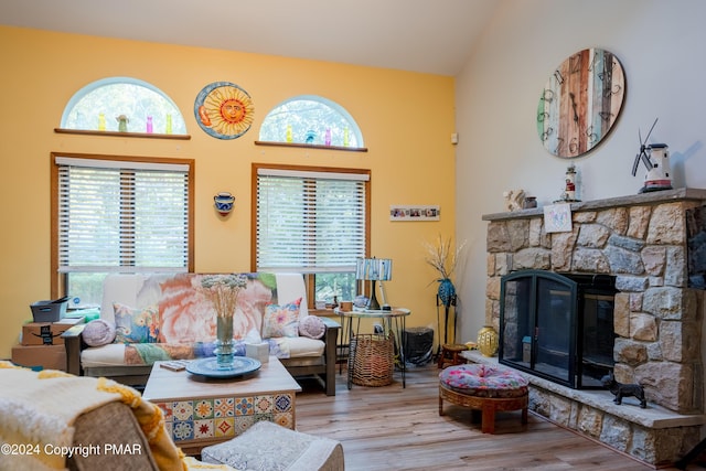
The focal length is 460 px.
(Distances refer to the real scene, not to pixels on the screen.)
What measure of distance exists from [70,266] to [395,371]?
10.9ft

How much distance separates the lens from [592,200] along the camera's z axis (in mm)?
3482

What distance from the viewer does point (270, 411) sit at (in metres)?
2.58

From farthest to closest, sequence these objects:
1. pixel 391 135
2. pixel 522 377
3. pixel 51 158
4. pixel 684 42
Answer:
pixel 391 135
pixel 51 158
pixel 522 377
pixel 684 42

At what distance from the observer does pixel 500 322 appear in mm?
4031

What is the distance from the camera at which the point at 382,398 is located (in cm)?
384

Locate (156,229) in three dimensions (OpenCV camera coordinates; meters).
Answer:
(-1.95, -0.05, 4.60)

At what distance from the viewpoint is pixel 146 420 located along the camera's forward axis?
2.70ft

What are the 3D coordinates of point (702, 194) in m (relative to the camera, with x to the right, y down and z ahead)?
(1.97, -0.23, 2.62)

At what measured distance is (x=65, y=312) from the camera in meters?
4.17

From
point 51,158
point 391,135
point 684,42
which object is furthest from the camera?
point 391,135

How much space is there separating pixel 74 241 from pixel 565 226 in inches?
171

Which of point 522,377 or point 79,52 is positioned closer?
point 522,377

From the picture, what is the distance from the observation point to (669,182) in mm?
2816

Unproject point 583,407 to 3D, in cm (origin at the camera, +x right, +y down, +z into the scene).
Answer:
(153, 115, 309)

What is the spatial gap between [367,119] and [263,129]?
1.16m

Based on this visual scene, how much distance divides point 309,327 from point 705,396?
9.09ft

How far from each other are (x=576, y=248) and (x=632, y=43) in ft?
4.83

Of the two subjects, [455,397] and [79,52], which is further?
[79,52]

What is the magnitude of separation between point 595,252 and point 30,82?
506 cm

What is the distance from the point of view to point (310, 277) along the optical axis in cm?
502

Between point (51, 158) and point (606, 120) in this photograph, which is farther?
point (51, 158)

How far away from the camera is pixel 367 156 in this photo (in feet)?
17.0
